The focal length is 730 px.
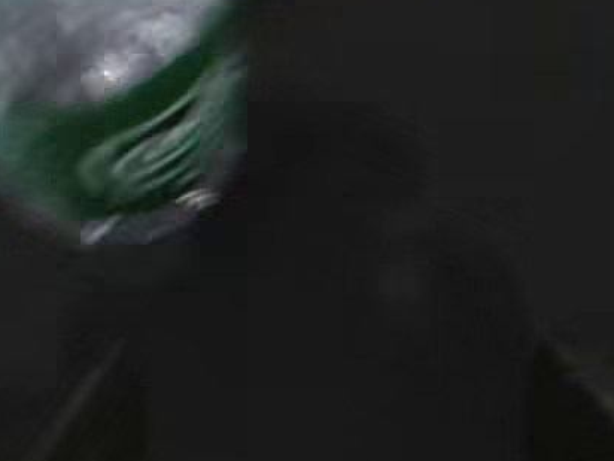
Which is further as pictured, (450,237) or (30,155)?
(450,237)

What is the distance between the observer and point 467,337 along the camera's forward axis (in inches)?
6.55

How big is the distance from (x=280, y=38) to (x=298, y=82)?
0.042 feet

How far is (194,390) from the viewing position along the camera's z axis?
0.535 feet

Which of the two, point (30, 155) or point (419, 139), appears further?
point (419, 139)

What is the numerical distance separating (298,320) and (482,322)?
0.042 metres

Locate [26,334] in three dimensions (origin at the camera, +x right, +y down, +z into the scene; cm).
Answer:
(-6.2, 2.3, 16.5)

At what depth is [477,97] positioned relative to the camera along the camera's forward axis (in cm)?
18.1

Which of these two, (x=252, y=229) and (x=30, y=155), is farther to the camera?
(x=252, y=229)

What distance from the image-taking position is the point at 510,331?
167mm

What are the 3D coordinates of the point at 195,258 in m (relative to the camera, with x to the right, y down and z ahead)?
(-0.026, 0.007, 0.170)

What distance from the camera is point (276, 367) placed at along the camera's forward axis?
164 mm

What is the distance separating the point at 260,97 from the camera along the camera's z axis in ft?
0.591

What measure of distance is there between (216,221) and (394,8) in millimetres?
71

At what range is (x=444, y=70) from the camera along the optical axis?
0.182 m

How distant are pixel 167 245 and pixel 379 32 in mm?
75

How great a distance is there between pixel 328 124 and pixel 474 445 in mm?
82

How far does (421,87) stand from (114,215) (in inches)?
3.17

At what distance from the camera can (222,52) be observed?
0.428 ft

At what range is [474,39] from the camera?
0.184 meters

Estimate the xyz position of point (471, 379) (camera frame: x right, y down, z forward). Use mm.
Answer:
(37, 34, 164)
